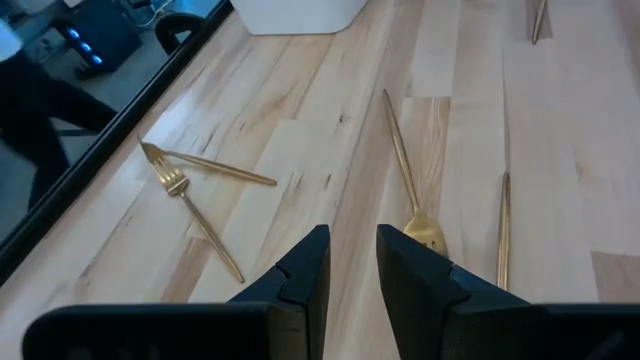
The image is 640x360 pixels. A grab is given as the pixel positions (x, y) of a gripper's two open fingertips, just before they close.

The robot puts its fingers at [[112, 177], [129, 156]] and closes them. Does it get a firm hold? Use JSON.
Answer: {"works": false, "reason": "misses"}

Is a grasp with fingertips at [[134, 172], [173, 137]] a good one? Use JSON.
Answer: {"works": true}

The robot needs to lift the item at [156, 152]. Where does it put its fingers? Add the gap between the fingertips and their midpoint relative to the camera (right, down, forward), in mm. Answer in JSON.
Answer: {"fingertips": [[145, 165], [161, 145]], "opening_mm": 32, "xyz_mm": [-199, -33, 379]}

